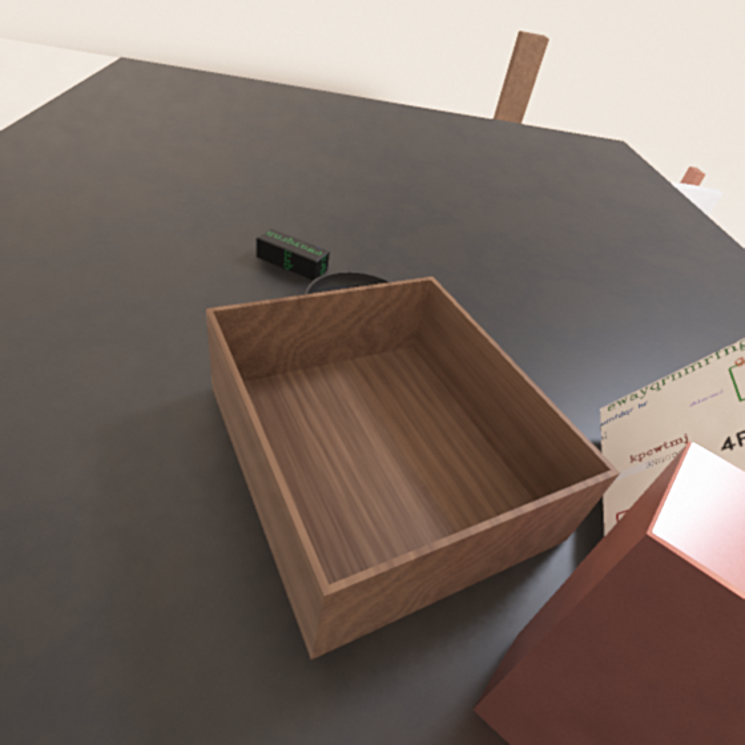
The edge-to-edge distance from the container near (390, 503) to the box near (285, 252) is 96 mm.
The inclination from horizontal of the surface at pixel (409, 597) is 90°.
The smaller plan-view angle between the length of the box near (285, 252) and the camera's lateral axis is 26°.
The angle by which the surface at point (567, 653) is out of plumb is 0°.
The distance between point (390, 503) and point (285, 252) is 233 mm.
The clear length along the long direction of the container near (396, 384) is 159 mm.
